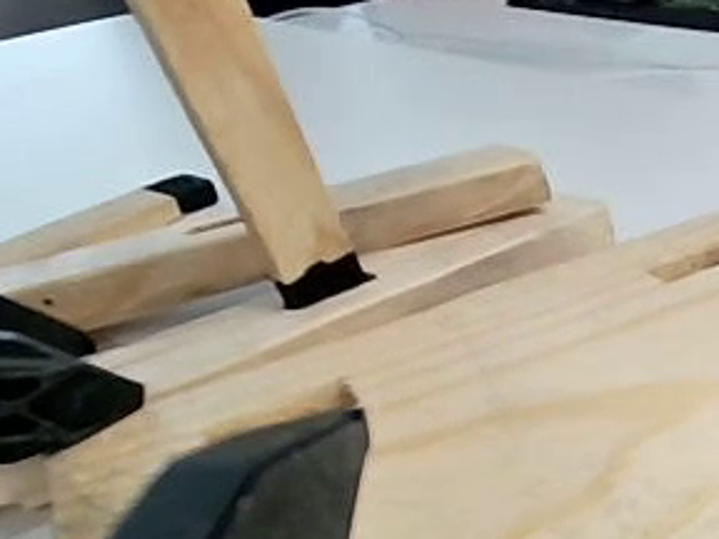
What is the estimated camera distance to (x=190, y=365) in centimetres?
22.6

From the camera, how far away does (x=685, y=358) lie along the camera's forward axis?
0.609 ft

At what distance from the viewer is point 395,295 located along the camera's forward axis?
247 mm

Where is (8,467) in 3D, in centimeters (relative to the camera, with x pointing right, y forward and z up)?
(-8.3, 20.2, -4.9)

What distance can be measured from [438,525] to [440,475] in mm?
15

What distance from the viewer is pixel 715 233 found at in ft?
0.807

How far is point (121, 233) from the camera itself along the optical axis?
1.173 feet

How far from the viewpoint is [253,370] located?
0.710ft

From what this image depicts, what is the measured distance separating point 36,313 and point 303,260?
80 mm

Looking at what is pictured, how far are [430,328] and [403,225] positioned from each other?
66 mm

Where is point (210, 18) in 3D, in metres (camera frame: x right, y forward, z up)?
(-0.036, 0.223, 0.062)

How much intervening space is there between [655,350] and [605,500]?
0.194 ft

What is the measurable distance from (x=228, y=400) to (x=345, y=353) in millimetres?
33

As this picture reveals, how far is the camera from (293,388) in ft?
0.669

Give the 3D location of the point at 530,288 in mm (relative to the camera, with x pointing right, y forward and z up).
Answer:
(52, 231, -5)

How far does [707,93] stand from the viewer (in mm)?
475

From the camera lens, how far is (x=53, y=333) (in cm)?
25.5
